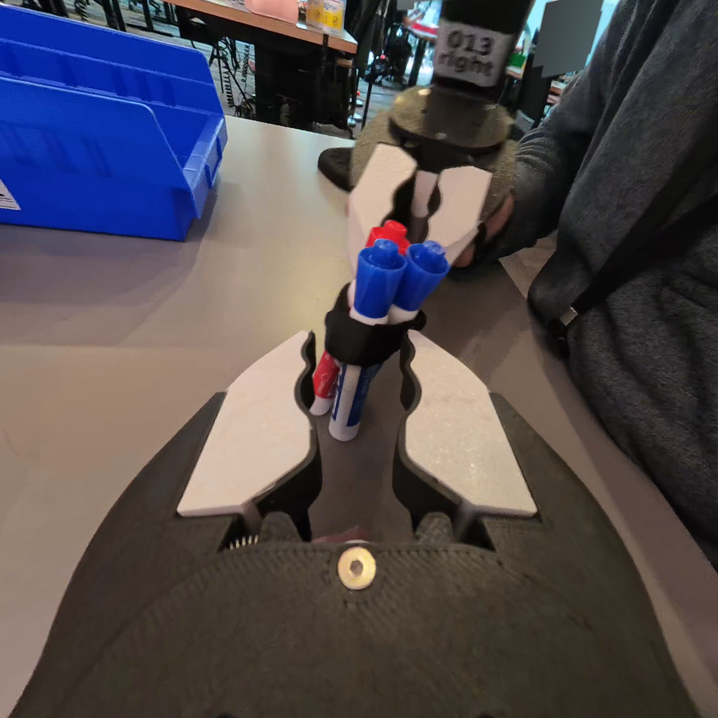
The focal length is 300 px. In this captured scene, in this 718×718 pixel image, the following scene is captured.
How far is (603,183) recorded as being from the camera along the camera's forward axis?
9.13 inches

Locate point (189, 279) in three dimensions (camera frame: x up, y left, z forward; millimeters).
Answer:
(66, 140, 249)

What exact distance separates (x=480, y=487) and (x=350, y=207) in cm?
14.8

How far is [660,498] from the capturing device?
207 mm

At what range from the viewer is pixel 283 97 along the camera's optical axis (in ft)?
5.458

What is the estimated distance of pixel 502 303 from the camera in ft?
1.059

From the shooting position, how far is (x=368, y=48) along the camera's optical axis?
2070 mm

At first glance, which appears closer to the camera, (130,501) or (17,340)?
(130,501)

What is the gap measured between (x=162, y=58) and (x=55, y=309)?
304 mm

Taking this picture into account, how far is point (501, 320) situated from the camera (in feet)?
0.990

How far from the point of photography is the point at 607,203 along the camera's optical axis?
0.751 feet

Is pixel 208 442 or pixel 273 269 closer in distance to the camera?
pixel 208 442

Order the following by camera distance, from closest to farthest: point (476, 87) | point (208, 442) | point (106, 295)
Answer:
point (208, 442), point (476, 87), point (106, 295)

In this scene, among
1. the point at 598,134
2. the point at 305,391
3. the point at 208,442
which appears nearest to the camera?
the point at 208,442

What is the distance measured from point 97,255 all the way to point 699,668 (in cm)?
45.9

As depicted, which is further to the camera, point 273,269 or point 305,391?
point 273,269

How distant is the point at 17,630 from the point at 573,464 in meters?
0.297

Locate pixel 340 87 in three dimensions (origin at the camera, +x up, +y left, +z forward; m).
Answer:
(1.555, 0.108, 1.724)

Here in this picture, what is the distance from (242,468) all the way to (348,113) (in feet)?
7.747

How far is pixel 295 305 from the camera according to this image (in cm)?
25.5

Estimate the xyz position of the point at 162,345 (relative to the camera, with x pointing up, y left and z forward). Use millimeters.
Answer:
(9, 134, 204)

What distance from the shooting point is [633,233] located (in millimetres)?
211

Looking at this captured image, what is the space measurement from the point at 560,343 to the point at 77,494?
36.0cm
